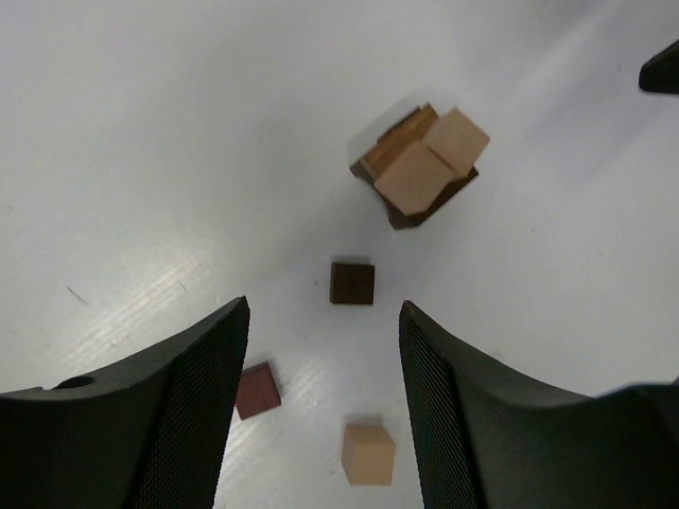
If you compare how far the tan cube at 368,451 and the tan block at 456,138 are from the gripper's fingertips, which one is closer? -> The tan block
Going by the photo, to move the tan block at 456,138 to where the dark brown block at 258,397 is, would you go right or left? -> Left
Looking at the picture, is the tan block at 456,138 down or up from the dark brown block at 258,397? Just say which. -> Up
